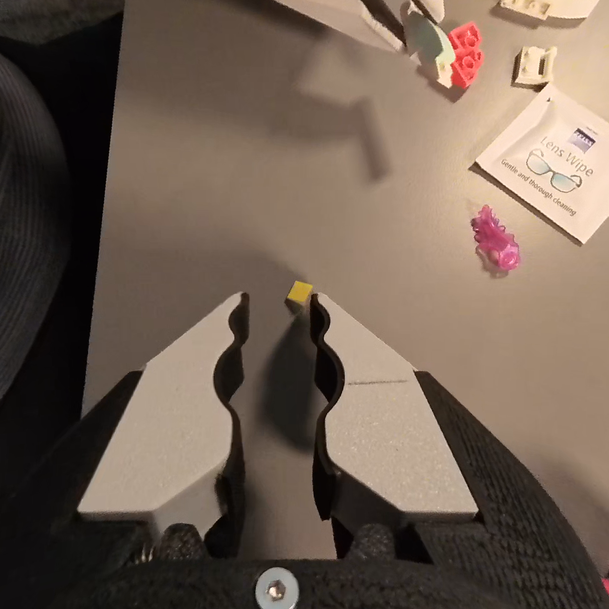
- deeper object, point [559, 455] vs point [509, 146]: point [509, 146]
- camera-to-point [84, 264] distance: 10.1 inches
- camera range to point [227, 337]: 4.2 inches
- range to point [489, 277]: 6.3 inches
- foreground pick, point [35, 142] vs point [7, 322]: point [7, 322]
